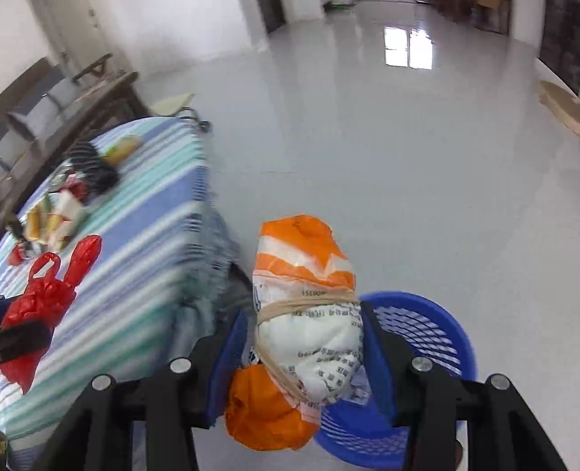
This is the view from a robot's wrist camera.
[INFO] foreground pick, pixel <88, 326> vs pixel <501, 336>: pixel <88, 326>
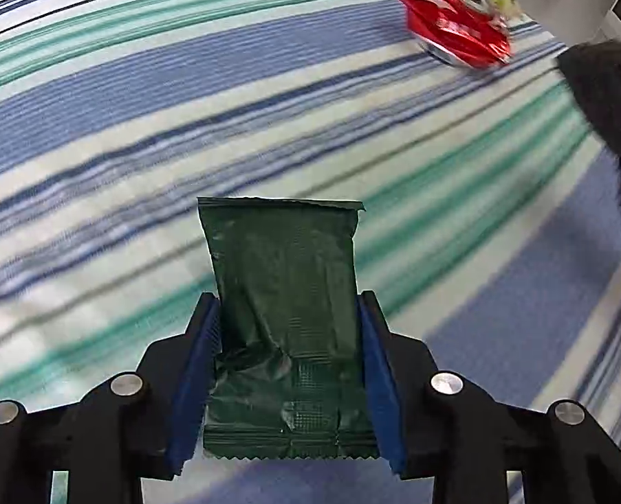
[INFO] foreground pick, pixel <546, 179> vs pixel <45, 329>: pixel <45, 329>
